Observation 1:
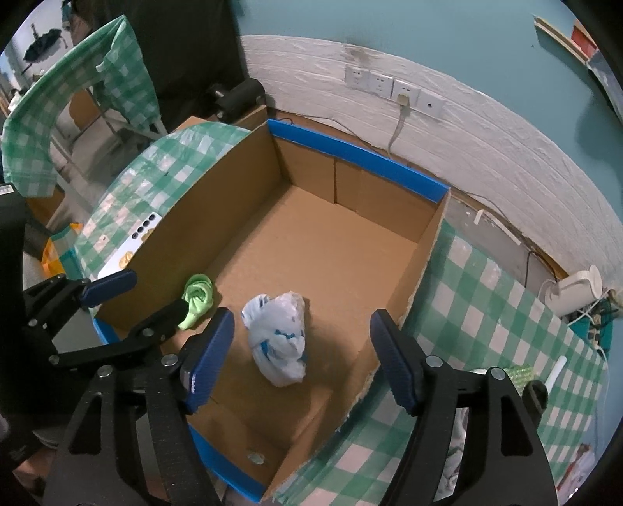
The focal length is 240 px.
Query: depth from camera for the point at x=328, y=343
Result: 9.8 inches.
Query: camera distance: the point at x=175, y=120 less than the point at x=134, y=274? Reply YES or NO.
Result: NO.
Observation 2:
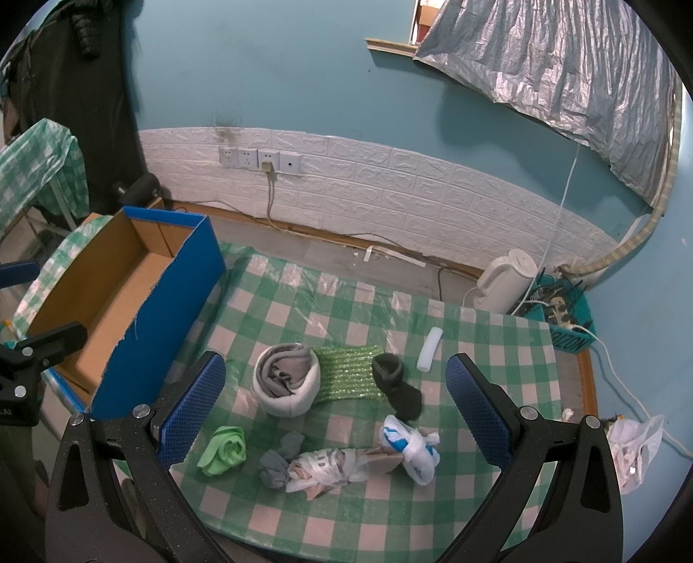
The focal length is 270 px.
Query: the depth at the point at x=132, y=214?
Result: 14.6 inches.
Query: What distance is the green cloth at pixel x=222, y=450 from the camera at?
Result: 9.0 inches.
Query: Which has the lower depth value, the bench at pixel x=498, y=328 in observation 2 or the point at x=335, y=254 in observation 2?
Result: The bench at pixel x=498, y=328 in observation 2.
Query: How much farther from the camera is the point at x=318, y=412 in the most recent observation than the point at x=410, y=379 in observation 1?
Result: 9.4 inches.
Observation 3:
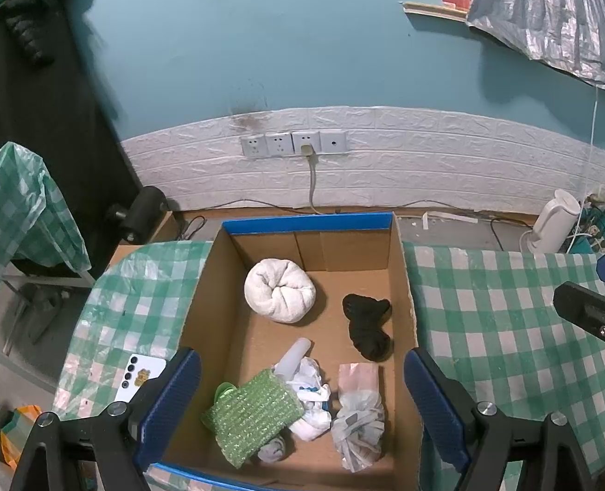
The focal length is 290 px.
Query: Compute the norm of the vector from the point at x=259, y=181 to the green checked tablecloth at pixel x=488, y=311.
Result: 32.9 inches.
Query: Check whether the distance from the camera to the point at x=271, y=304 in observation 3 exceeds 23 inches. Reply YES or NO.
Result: NO.
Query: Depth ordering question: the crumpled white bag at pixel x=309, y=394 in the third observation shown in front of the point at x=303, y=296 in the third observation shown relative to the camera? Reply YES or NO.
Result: YES.
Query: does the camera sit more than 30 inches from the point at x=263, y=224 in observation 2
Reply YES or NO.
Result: YES.
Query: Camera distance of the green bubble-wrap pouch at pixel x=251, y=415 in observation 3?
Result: 10.1 inches.
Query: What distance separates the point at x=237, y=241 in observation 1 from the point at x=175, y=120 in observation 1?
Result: 31.1 inches.
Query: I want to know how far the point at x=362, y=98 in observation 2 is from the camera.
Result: 24.4 inches.
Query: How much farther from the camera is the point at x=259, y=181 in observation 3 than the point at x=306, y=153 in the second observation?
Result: 7.5 inches.
